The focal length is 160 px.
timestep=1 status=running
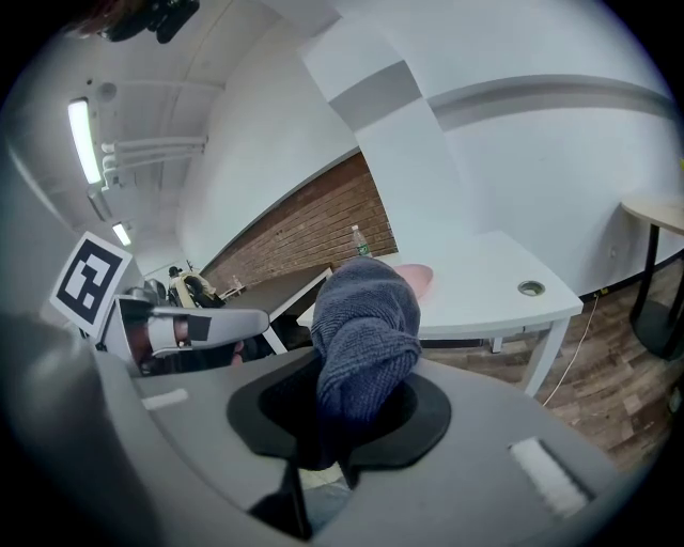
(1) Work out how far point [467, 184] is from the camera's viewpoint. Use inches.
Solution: 23.4
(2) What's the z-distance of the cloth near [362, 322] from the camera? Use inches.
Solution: 3.0
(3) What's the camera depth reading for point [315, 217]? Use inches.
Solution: 50.9
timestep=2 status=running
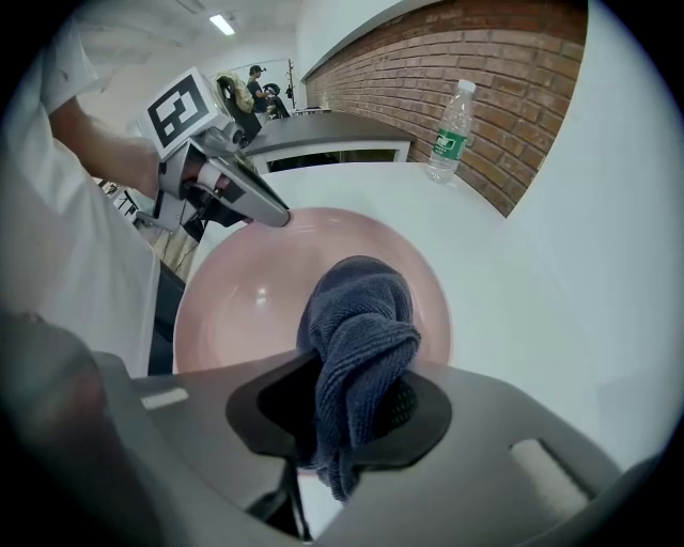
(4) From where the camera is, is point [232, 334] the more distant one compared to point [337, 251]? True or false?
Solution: false
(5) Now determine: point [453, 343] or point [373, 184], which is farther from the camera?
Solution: point [373, 184]
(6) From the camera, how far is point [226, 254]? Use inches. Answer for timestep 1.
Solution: 94.1
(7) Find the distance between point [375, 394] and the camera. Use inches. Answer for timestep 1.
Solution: 2.5
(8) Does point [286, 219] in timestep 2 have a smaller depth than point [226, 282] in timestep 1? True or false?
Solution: true
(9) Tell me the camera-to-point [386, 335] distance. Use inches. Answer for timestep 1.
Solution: 2.7
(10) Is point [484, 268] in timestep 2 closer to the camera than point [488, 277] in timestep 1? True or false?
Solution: true
